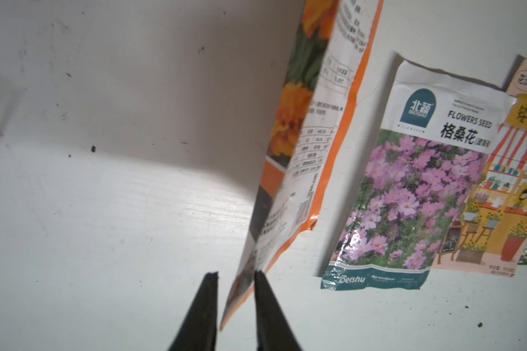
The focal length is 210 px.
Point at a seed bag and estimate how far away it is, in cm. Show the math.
Position in the image: (444, 113)
Endpoints: (382, 287), (458, 79)
Size in pixels = sqrt((458 - 382)**2 + (287 - 79)**2) = 221 px
True size ~ 16.8 cm
Depth = focal length * true size / size in pixels = 210 * 16.8 / 221 = 16.0 cm
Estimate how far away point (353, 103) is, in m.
0.139
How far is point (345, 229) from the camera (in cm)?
16.6
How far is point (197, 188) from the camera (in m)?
0.142
